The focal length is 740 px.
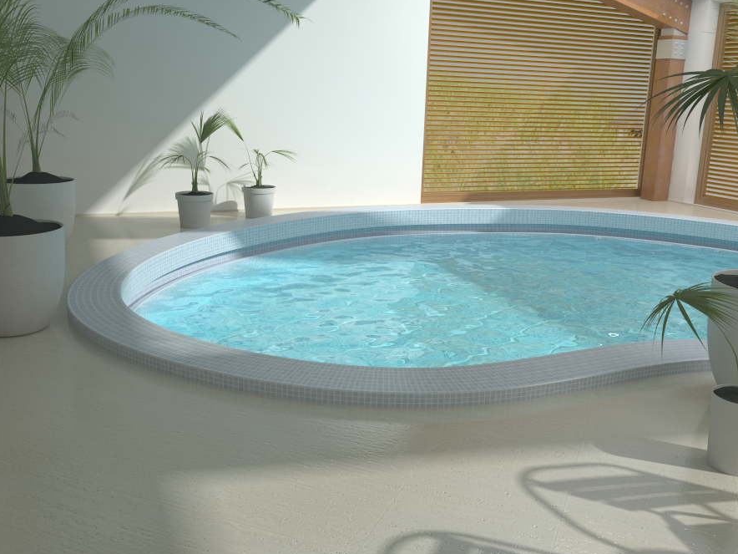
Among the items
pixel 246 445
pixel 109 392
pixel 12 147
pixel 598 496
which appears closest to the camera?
pixel 598 496

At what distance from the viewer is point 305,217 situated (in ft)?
28.3

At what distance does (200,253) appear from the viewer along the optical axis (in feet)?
23.9

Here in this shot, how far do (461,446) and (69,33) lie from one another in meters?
7.03

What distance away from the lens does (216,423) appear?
3.48 m

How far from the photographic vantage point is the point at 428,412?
12.0ft

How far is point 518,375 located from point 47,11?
6854 mm

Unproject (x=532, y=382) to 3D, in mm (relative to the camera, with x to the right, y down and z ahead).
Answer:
(854, 550, 3867)

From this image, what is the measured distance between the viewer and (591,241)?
31.3 ft

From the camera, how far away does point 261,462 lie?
123 inches

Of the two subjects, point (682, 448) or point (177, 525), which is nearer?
point (177, 525)

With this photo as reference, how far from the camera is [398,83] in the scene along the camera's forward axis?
986 centimetres

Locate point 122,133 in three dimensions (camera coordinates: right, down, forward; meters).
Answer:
(-2.87, -1.67, 8.66)

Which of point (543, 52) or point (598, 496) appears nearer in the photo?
point (598, 496)

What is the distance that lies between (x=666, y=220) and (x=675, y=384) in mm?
6036

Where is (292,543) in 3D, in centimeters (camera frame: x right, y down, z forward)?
(-26, 92, 258)

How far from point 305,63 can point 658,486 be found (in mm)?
7486

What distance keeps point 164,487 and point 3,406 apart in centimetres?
118

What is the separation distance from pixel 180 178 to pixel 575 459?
692cm

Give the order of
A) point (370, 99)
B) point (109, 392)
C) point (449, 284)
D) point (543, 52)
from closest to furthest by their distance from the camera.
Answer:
1. point (109, 392)
2. point (449, 284)
3. point (370, 99)
4. point (543, 52)

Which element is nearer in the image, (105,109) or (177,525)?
(177,525)

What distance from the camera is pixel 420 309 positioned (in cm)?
630

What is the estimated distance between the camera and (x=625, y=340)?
5654mm
